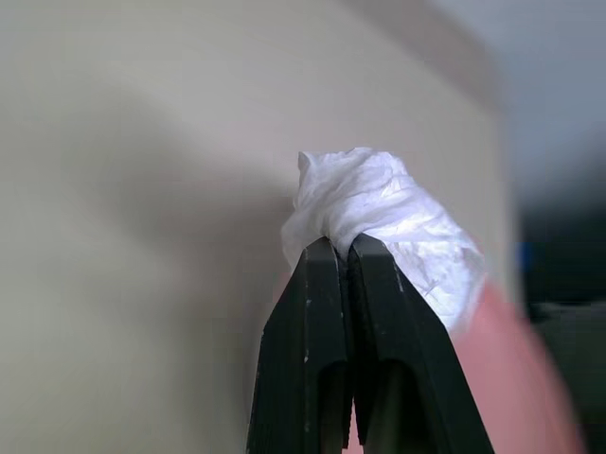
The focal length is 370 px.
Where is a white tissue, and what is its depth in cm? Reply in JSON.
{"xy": [358, 191], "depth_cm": 10.8}
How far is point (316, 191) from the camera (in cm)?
11.4
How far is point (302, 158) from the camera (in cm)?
12.8
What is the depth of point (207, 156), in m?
0.22
